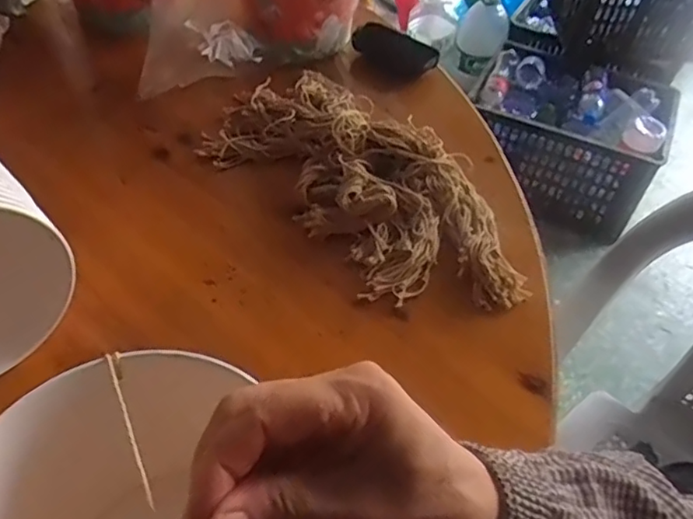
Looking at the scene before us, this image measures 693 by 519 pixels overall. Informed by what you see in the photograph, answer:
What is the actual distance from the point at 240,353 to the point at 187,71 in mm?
338

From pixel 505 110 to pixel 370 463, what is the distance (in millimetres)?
1378

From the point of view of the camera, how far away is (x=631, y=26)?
151.0 centimetres

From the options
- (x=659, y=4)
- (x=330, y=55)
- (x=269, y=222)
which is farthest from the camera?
(x=659, y=4)

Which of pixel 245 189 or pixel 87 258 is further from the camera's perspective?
pixel 245 189

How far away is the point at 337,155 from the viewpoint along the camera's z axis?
57.6 cm

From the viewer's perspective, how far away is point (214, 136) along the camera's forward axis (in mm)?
612

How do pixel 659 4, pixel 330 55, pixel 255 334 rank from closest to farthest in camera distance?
pixel 255 334 → pixel 330 55 → pixel 659 4

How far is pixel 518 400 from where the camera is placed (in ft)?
1.466

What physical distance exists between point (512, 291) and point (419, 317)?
86mm

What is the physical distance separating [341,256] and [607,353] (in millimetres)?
1105

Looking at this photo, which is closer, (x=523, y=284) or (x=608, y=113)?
(x=523, y=284)

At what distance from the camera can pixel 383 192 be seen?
530 millimetres

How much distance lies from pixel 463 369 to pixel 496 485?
0.235 meters

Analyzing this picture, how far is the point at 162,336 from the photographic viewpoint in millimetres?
464

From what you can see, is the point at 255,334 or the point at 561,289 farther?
the point at 561,289

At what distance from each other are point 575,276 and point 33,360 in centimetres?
135.3

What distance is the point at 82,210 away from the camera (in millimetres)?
544

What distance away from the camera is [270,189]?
1.868 feet

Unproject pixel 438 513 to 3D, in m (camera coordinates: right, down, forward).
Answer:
(0.032, 0.089, 0.206)

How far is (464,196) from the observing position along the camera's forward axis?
55.7 centimetres

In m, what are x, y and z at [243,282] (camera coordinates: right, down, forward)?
(-0.089, 0.020, 0.505)

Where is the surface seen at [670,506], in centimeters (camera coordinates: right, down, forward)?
(16.1, 12.3, 29.2)
